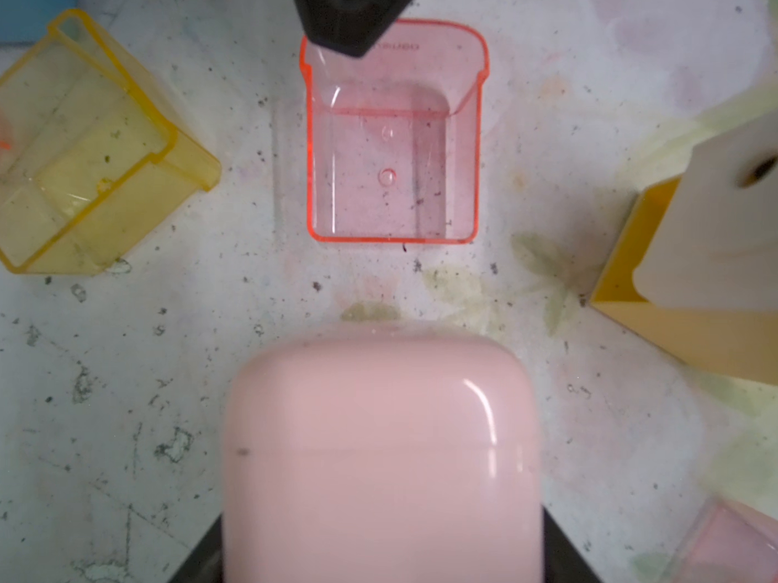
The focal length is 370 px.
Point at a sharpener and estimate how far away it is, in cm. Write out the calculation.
Location: (381, 461)
Edge pixels: (223, 470), (539, 470)
Span in the image = 539 - 223 = 316 px
Real span ≈ 4.9 cm
Distance from the camera = focal length · real span / span in the image = 370 · 4.9 / 316 = 5.7 cm
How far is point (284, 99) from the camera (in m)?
0.139
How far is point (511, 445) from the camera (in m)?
0.057
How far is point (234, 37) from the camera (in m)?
0.139
